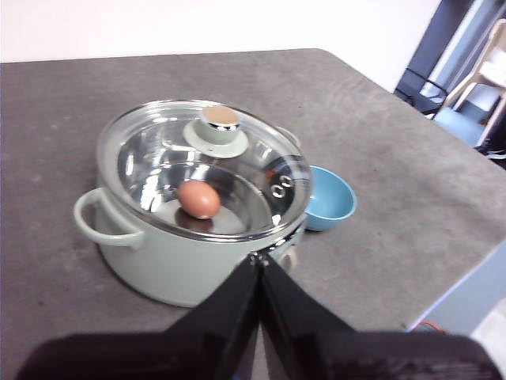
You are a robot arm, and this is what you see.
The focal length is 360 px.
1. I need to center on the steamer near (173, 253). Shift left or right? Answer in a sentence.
Measured against the claw, the steamer near (173, 253) lies left.
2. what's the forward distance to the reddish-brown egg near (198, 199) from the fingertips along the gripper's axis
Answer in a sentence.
The along-axis distance from the fingertips to the reddish-brown egg near (198, 199) works out to 11.1 in.
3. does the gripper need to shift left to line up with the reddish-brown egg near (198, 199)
Yep.
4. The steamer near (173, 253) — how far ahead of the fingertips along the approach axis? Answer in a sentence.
The along-axis distance from the fingertips to the steamer near (173, 253) works out to 6.9 in.
